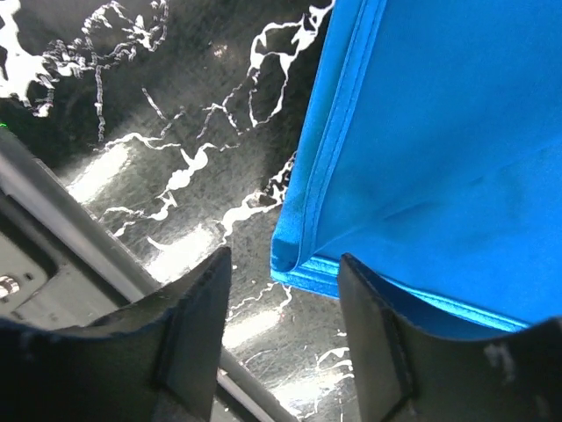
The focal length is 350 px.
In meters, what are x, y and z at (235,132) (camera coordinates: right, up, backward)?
(-0.022, 0.038, -0.157)

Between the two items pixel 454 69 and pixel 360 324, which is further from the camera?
pixel 454 69

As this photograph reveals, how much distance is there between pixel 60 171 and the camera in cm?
18.8

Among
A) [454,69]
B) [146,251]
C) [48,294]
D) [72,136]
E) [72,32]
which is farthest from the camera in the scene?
[48,294]

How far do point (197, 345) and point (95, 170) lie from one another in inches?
5.16

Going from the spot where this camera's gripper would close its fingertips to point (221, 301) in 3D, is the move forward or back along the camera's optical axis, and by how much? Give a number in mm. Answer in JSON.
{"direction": "back", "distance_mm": 18}

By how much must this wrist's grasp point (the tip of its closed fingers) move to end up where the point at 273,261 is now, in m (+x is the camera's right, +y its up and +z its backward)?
(-0.004, -0.004, -0.024)

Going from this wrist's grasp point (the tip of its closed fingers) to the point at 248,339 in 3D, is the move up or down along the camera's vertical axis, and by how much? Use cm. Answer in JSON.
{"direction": "down", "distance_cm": 6.0}

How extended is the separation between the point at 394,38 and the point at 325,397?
216mm

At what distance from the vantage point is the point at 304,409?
24.0cm

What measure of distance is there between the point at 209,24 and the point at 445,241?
139 mm

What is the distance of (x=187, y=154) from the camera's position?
167 millimetres

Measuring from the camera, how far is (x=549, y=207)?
0.465 ft

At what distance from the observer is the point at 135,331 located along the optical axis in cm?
6.6

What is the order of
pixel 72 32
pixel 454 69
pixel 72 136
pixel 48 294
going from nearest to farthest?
pixel 454 69 → pixel 72 32 → pixel 72 136 → pixel 48 294

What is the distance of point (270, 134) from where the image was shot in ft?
0.51

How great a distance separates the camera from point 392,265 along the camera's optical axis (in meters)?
0.17

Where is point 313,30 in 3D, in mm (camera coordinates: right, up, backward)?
(11, 71, -131)

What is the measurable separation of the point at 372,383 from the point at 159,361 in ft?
0.17

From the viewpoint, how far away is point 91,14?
0.478 feet

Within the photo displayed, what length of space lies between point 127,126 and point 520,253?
0.19 meters

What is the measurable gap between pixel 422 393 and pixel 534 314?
14.4 cm

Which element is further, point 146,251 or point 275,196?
point 146,251

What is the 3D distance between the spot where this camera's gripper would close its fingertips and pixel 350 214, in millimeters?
39

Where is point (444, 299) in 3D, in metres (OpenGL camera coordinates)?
(0.079, -0.041, -0.168)

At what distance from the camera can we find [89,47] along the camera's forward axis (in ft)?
0.50
